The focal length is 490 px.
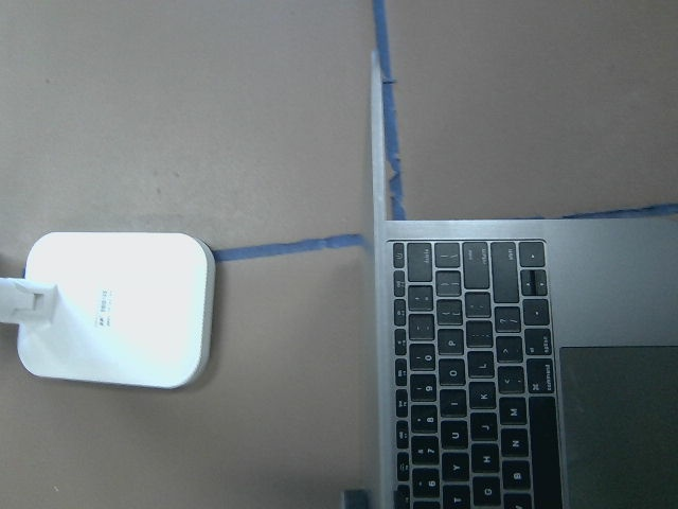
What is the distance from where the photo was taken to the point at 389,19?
1.319ft

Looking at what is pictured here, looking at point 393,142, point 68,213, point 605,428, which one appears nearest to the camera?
point 605,428

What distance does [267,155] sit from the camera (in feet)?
1.339

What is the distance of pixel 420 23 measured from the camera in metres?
0.395

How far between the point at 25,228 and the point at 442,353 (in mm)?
393

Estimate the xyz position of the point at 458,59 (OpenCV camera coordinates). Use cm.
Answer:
(9.2, -15.3, 38.3)

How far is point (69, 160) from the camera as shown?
17.93 inches

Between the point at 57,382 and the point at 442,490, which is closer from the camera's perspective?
the point at 442,490

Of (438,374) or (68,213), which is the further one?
(68,213)

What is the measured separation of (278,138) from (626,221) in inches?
10.37

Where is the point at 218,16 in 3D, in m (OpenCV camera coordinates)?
(-0.109, -0.217, 0.443)

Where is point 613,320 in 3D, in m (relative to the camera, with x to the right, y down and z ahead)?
(0.169, 0.039, 0.304)

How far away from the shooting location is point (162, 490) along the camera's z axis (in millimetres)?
382

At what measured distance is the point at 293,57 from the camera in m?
0.418

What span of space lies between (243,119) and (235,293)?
148 millimetres

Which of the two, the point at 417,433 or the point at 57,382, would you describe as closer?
the point at 417,433

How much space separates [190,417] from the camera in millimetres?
386

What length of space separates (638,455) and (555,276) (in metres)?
0.111

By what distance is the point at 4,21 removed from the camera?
50.4 cm

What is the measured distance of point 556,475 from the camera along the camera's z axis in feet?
0.935

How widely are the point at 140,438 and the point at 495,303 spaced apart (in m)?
0.294

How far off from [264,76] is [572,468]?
0.367 metres

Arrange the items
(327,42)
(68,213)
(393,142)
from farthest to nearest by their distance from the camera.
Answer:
(68,213)
(327,42)
(393,142)
